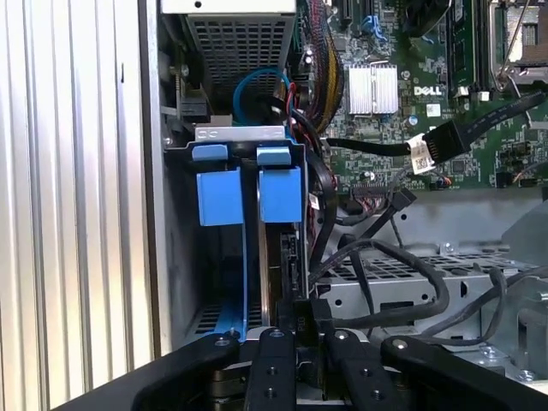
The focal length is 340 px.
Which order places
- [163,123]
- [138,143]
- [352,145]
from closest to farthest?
[163,123] < [352,145] < [138,143]

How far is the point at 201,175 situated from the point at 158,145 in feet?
0.079

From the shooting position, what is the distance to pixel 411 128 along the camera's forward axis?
12.12 inches

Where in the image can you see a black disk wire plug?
[310, 311]

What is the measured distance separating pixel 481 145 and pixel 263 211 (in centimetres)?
25.6

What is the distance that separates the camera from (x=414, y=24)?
0.270 m

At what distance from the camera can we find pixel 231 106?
0.823 feet

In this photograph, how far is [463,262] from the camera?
0.924 ft

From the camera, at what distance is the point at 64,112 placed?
30.9cm

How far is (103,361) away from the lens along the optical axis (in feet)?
1.028

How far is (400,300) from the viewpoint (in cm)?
23.1

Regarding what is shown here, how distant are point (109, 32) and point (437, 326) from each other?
1.203ft

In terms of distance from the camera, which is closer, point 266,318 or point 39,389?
point 266,318

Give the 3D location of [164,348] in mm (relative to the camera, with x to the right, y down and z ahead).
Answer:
(-50, 63, 153)

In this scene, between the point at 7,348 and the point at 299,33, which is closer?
the point at 299,33

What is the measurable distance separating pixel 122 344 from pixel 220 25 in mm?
289

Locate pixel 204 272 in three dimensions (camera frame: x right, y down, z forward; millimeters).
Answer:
(-56, 51, 270)

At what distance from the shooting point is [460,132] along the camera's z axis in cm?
12.9
